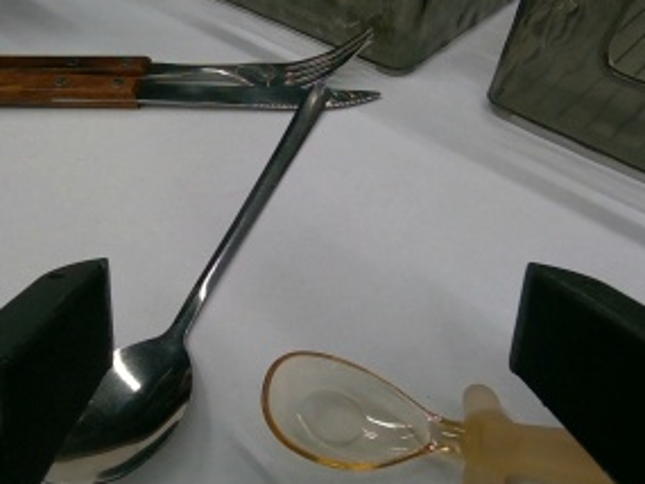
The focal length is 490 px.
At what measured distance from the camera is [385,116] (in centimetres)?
21.5

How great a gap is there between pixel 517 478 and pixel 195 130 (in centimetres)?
16.7

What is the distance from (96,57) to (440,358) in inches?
7.92

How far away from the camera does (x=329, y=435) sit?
12.7 cm

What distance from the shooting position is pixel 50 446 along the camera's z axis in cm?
6.5

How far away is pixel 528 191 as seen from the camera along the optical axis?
0.189 m

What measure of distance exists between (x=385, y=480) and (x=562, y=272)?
0.066 m

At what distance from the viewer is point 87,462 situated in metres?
0.091

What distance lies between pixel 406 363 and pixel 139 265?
90mm

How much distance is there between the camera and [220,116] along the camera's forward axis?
8.37 inches

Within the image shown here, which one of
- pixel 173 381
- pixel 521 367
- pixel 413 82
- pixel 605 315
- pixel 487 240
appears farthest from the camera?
pixel 413 82

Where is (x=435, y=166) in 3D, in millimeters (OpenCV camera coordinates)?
(43, -29, 195)

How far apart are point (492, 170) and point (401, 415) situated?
10.6 centimetres

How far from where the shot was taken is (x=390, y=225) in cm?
17.5

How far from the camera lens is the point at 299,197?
0.182m

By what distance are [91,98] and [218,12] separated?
0.335ft

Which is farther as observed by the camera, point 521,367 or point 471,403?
point 471,403

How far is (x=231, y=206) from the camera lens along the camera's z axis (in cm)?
17.8

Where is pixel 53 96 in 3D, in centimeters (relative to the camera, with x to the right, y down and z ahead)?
(-12.1, -6.6, 20.9)

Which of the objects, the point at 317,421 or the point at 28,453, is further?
the point at 317,421

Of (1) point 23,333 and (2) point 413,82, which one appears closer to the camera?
(1) point 23,333

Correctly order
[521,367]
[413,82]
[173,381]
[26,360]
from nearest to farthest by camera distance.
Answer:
[26,360] → [521,367] → [173,381] → [413,82]

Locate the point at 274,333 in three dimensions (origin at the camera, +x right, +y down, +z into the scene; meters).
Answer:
(-0.014, 0.027, 0.146)
